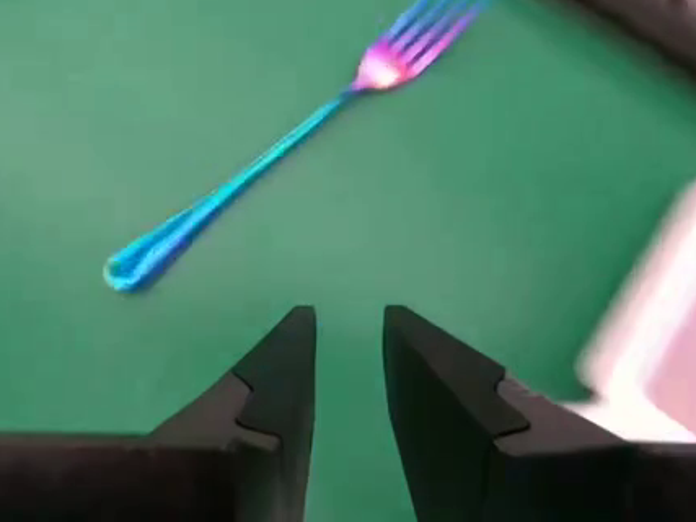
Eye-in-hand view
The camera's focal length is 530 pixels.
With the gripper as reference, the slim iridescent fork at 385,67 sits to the right.
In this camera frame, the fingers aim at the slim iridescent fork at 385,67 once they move up.
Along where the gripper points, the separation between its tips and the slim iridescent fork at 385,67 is fourteen centimetres.
